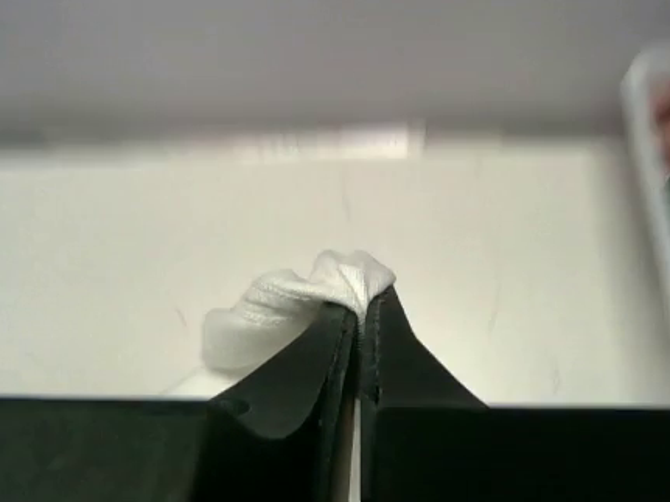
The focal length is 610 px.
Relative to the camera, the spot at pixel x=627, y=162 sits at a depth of 54 cm.
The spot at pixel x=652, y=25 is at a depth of 47 cm.
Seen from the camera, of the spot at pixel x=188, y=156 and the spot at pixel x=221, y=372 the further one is the spot at pixel x=188, y=156.
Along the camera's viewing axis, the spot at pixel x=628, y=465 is 3 cm out.
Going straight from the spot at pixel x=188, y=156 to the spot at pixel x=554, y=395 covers 38 cm.
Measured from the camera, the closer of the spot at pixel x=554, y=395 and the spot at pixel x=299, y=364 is the spot at pixel x=299, y=364.
